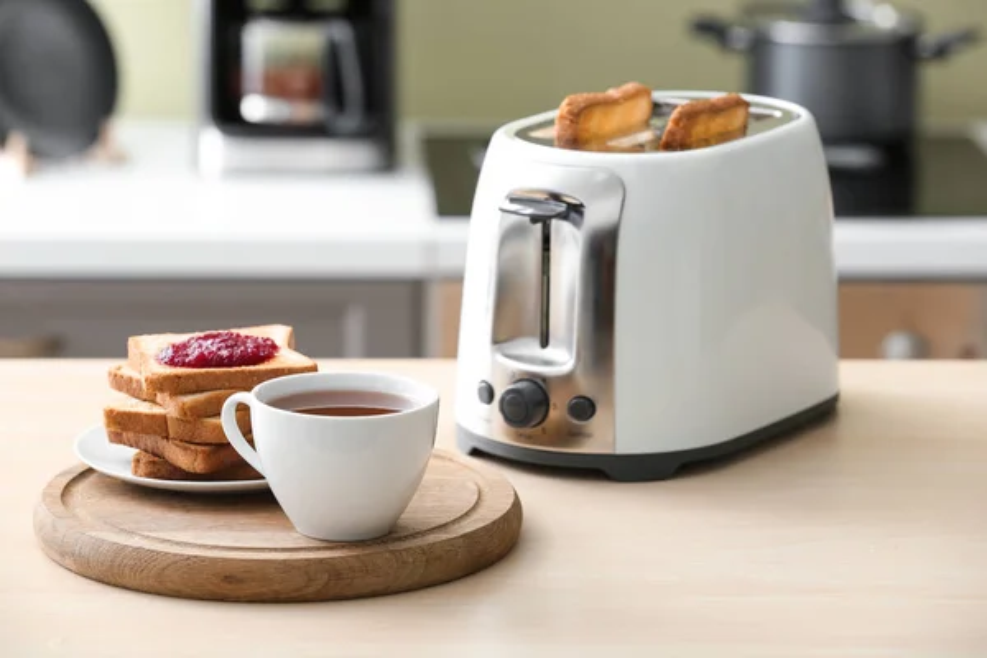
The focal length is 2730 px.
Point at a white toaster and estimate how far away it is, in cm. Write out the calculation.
Location: (647, 295)
Edges: (459, 380), (831, 216)
Size in pixels = sqrt((831 - 459)^2 + (380 - 216)^2) = 407 px
True size ≈ 23.1 cm
Depth = focal length * true size / size in pixels = 2730 * 23.1 / 407 = 154.9 cm
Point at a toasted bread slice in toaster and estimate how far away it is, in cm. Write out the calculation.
Location: (602, 115)
Edges: (555, 129), (650, 99)
Size in pixels = sqrt((650 - 555)^2 + (129 - 99)^2) = 100 px
True size ≈ 5.8 cm
Depth = focal length * true size / size in pixels = 2730 * 5.8 / 100 = 158.3 cm
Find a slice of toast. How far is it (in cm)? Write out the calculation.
Location: (216, 374)
Edges: (129, 361), (315, 362)
Size in pixels = sqrt((315 - 129)^2 + (362 - 361)^2) = 186 px
True size ≈ 10.1 cm
Depth = focal length * true size / size in pixels = 2730 * 10.1 / 186 = 148.2 cm
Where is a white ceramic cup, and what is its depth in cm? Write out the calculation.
Location: (338, 453)
Edges: (226, 435), (426, 466)
Size in pixels = sqrt((426 - 226)^2 + (466 - 435)^2) = 202 px
True size ≈ 10.2 cm
Depth = focal length * true size / size in pixels = 2730 * 10.2 / 202 = 137.9 cm
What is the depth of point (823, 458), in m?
1.592
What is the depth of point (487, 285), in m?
1.568
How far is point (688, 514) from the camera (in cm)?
148.8
